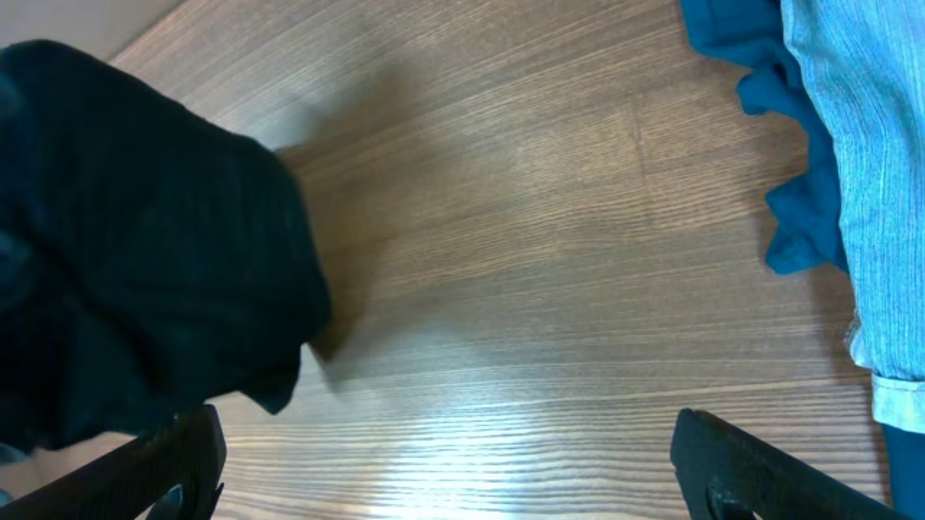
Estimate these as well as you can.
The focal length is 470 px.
does the tool need to go right to center on the light blue denim garment @ (856, 41)
Yes
does the tool need to go right to center on the fabric @ (733, 26)
Yes
does the tool need to go right to center on the black garment @ (165, 304)
No
What is the up/down distance the TCP must travel in the tool frame to align with the fabric @ (733, 26) in cm?
Up 8.3 centimeters
In the gripper's own coordinates, how far up or down is the light blue denim garment @ (856, 41) from its approach axis in cm?
Up 7.4 centimeters
how much further forward from the jaw tips to the black garment @ (165, 304)
(in cm)
21.1 centimeters
What forward distance along the approach axis separates the fingertips from the light blue denim garment @ (856, 41) in cm?
21.1 centimeters
